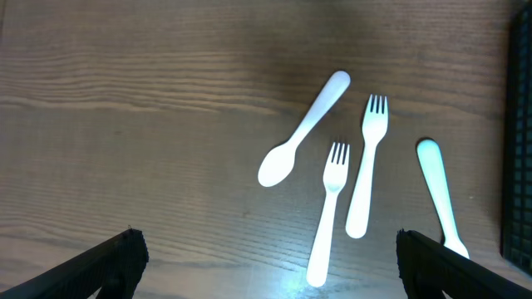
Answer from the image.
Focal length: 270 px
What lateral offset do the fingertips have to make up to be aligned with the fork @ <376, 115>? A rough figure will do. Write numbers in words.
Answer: Right: twelve centimetres.
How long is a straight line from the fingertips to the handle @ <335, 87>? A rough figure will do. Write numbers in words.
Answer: Twenty-five centimetres.
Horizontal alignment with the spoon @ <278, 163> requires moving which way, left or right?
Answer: Right.
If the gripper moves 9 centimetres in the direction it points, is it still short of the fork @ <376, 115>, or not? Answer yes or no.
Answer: Yes.
